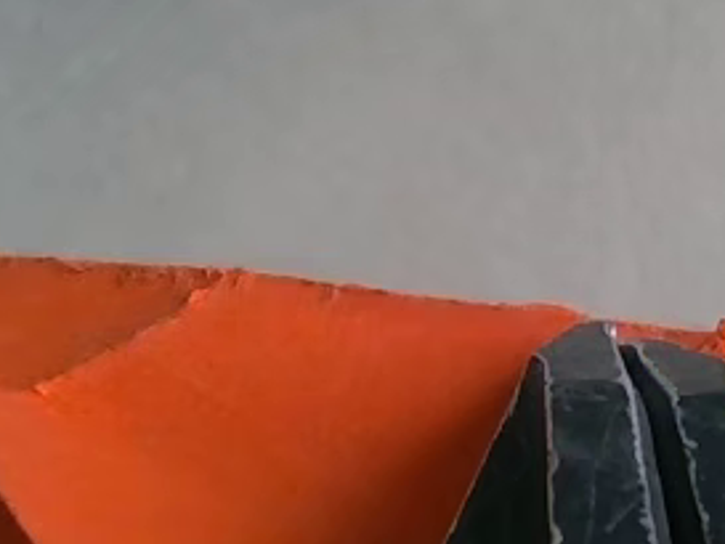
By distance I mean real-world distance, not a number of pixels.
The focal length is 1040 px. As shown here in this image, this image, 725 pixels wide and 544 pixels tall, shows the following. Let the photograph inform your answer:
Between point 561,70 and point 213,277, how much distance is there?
0.157 feet

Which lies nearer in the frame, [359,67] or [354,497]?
[354,497]

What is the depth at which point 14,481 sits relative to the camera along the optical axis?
0.341ft

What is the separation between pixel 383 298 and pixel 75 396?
32 millimetres

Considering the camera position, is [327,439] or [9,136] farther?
[9,136]

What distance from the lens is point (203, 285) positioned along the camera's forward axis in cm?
11.5

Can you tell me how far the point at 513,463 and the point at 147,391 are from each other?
48mm

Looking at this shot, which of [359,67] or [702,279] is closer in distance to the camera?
[702,279]

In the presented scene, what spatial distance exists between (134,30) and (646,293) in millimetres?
75

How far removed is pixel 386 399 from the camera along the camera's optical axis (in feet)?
0.35

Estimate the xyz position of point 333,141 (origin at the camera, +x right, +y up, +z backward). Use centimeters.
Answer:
(-0.3, 1.5, -12.4)

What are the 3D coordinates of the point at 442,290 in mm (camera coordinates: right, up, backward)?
(9, -2, -111)

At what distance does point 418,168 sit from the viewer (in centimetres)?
12.0

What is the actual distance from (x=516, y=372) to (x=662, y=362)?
0.068 ft

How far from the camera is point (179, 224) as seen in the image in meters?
0.12

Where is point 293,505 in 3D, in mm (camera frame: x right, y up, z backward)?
(-6, -22, -101)

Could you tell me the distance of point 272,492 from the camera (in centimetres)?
10.2

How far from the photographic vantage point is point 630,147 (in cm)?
11.7

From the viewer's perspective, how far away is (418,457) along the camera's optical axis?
102 millimetres

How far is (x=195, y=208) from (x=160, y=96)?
0.02m

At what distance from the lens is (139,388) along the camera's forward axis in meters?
0.11
